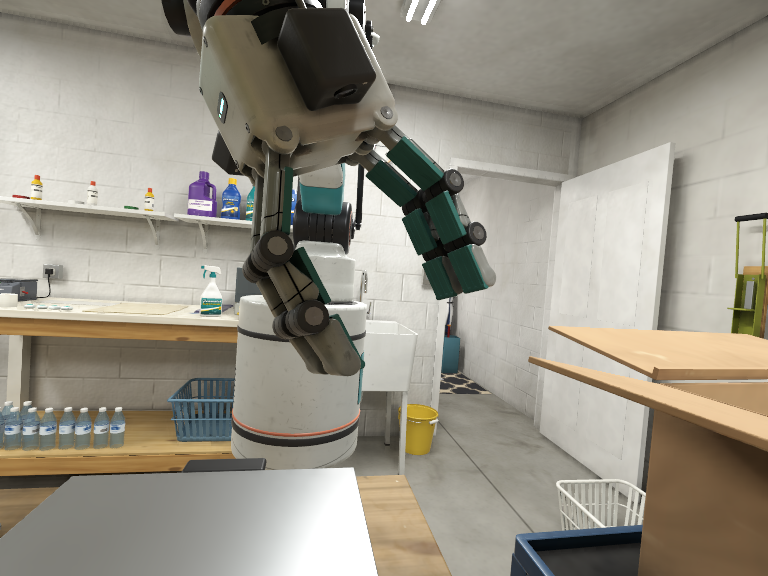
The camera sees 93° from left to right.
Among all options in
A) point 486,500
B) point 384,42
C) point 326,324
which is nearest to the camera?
point 326,324

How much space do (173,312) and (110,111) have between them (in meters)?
1.380

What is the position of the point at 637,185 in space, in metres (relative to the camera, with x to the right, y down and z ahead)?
(1.520, -0.615, 2.206)

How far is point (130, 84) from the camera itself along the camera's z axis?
2.304m

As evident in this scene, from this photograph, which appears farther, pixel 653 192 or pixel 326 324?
pixel 653 192

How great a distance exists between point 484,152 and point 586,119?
0.886 meters

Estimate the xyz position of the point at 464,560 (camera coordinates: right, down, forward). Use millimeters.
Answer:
(343, 1163, 1570)

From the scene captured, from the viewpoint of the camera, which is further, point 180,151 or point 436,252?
point 180,151

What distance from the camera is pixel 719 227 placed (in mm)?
1893

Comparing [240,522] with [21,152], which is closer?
[240,522]

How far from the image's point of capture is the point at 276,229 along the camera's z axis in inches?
6.32

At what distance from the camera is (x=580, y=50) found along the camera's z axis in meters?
2.108

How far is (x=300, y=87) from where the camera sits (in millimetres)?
170

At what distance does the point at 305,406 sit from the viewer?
0.737 meters

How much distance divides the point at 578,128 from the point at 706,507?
10.959ft

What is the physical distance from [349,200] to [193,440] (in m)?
1.762

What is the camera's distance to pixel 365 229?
2638 millimetres

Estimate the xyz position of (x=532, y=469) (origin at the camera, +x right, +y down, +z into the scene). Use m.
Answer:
(0.969, 1.184, 2.399)

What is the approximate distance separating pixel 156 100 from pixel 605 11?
2591mm

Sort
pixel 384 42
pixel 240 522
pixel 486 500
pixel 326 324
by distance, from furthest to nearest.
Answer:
1. pixel 384 42
2. pixel 486 500
3. pixel 240 522
4. pixel 326 324

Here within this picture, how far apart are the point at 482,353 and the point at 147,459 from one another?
339.7 cm

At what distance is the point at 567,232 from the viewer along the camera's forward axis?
9.236 feet

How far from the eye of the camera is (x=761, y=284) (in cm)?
166.6
